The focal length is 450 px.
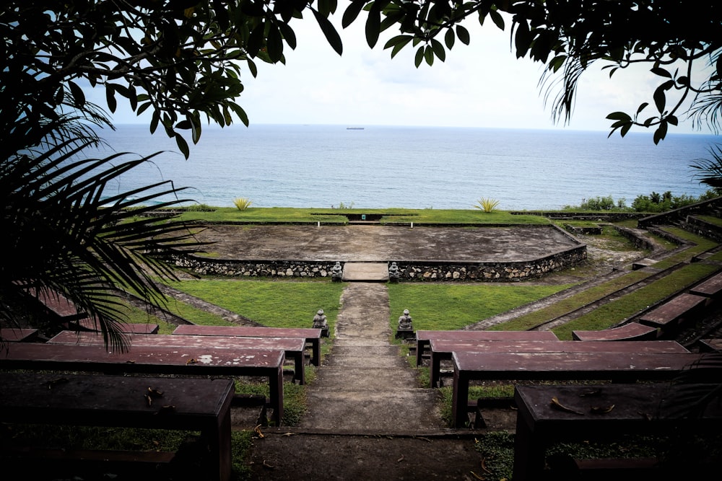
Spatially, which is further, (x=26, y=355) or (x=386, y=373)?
(x=386, y=373)

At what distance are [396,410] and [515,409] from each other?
40.8 inches

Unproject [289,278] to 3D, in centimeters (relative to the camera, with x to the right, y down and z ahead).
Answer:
(-196, 105, 1234)

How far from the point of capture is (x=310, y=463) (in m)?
2.85

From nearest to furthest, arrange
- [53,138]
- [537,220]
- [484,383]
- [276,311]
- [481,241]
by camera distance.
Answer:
[53,138] → [484,383] → [276,311] → [481,241] → [537,220]

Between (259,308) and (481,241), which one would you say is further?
(481,241)

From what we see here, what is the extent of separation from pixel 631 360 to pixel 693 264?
9.16 meters

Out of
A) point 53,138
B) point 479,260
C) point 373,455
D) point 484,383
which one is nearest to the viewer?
point 53,138

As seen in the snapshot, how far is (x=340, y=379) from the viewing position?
525 centimetres

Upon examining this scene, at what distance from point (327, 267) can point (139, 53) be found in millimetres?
9398

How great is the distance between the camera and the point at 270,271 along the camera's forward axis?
12422 mm

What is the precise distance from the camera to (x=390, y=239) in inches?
620

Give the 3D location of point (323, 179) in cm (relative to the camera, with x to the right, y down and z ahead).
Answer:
(-582, -960, 7012)

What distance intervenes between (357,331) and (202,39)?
610cm

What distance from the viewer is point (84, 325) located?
5703 mm

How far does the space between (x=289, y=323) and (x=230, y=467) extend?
6.01 m

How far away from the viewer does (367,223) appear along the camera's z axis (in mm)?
18422

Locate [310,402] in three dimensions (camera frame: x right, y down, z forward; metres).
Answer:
(-0.48, 1.53, 4.25)

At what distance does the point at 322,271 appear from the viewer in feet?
40.5

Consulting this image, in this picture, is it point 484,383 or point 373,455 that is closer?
point 373,455

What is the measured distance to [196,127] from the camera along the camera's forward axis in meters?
3.20

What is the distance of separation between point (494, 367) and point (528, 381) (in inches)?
92.4

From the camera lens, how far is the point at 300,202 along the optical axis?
5231cm
